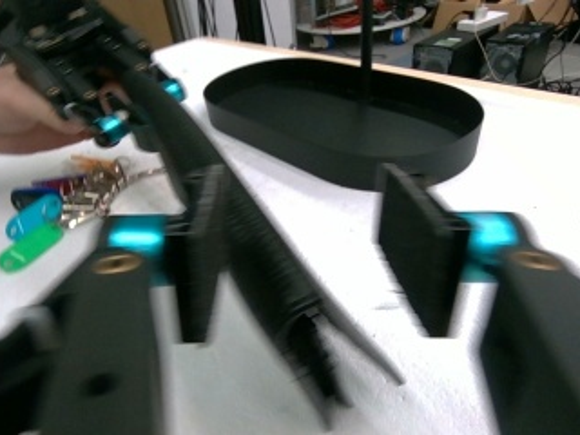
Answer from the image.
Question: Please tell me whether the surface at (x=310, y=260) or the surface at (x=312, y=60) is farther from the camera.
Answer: Seen from the camera, of the surface at (x=310, y=260) and the surface at (x=312, y=60) the further one is the surface at (x=312, y=60).

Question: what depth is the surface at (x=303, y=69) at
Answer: The image puts the surface at (x=303, y=69) at a depth of 48 cm.

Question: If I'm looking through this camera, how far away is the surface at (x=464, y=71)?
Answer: Relative to the camera, the surface at (x=464, y=71) sits at a depth of 162 cm.

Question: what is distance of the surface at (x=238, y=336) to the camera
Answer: The distance between the lens and the surface at (x=238, y=336) is 21 cm.

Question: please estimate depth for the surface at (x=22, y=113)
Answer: From where the picture was taken, the surface at (x=22, y=113) is about 27 cm away.

